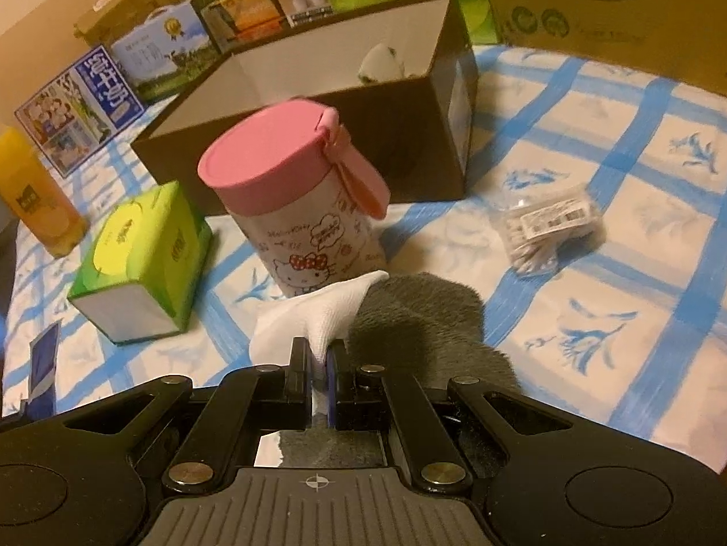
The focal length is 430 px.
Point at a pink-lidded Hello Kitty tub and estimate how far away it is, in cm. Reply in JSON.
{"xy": [301, 216], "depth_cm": 26.3}
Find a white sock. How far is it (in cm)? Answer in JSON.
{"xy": [318, 314], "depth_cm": 15.7}
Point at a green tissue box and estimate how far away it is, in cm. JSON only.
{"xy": [145, 262], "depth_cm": 34.1}
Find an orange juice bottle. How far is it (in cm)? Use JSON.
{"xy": [30, 199], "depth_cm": 55.9}
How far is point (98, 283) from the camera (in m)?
0.340
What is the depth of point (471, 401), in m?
0.085
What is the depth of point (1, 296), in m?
2.081
